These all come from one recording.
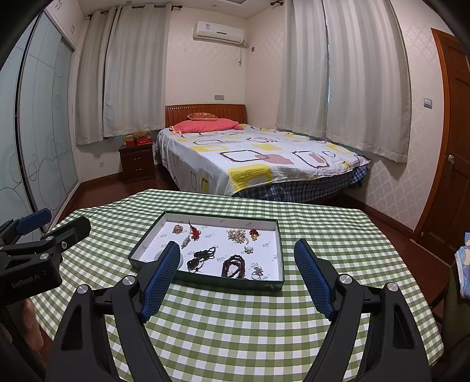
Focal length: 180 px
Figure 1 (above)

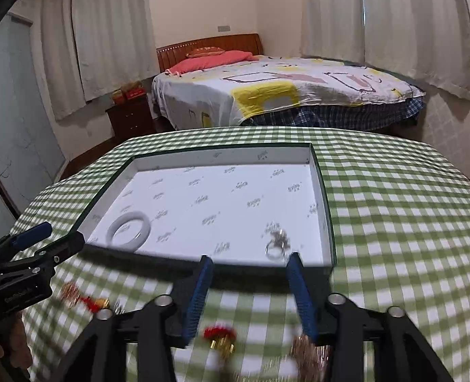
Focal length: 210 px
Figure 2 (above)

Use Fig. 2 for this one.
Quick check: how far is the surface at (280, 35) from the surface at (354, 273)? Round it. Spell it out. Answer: Two hundred seventy-six centimetres
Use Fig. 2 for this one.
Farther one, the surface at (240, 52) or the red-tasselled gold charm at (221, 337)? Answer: The surface at (240, 52)
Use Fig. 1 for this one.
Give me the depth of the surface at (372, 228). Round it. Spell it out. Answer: Forty-nine centimetres
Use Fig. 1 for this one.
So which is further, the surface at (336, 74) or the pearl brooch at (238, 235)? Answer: The surface at (336, 74)
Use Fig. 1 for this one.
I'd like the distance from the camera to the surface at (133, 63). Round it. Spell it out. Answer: One hundred sixty-five centimetres
